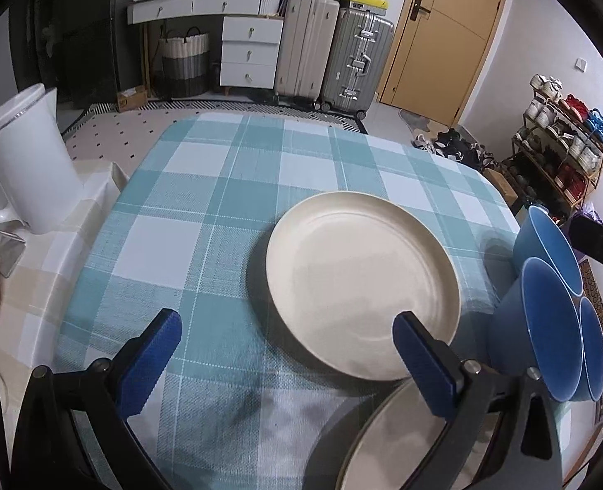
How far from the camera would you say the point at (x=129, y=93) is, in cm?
114.7
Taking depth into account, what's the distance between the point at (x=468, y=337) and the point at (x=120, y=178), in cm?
62.7
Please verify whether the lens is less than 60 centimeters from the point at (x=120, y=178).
yes
